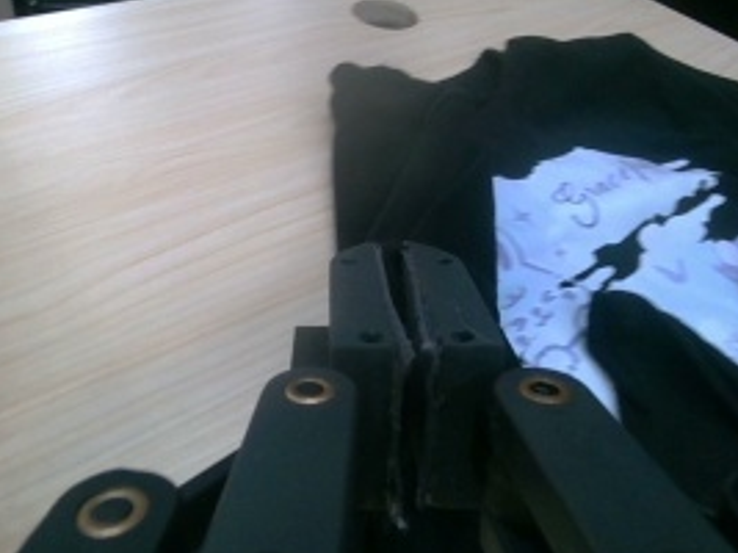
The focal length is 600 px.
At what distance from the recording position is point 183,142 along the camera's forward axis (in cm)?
30.0

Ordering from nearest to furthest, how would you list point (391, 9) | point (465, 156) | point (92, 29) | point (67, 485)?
point (67, 485) → point (465, 156) → point (92, 29) → point (391, 9)

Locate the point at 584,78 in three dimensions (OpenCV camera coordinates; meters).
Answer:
(0.131, -0.121, 0.370)

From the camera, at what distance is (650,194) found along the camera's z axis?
32.1 centimetres

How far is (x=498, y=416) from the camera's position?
0.074 m

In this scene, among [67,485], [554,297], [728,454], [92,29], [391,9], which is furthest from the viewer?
[391,9]

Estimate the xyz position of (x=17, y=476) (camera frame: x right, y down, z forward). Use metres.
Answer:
(-0.109, 0.062, 0.181)

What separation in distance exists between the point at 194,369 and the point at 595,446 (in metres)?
0.176

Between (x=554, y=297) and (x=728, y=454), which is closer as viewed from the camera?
(x=728, y=454)

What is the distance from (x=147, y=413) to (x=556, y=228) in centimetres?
20.2

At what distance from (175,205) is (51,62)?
0.145 metres

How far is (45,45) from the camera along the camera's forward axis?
34.0 cm

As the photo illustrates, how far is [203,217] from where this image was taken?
268 mm

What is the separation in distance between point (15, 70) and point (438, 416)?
343 mm

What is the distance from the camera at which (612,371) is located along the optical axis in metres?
0.239

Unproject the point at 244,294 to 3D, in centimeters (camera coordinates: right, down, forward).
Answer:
(-5.1, 0.7, 24.2)

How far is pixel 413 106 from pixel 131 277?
18.0cm

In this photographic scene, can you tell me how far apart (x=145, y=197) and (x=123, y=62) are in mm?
123

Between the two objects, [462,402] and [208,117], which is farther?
[208,117]

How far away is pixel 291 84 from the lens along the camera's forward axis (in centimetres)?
35.2

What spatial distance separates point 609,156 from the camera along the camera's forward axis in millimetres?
339

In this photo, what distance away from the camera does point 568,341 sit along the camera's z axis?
248 millimetres
